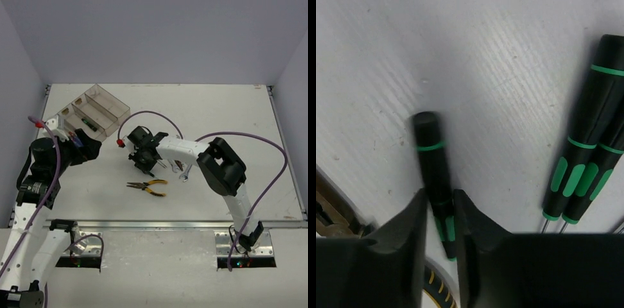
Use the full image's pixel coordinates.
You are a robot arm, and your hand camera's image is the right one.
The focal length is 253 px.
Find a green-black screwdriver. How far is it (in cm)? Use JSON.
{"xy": [432, 164], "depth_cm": 12.9}
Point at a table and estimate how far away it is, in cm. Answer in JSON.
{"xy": [331, 64], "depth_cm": 11.8}
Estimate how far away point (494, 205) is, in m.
0.151
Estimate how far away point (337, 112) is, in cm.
12.8
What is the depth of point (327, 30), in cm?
11.1
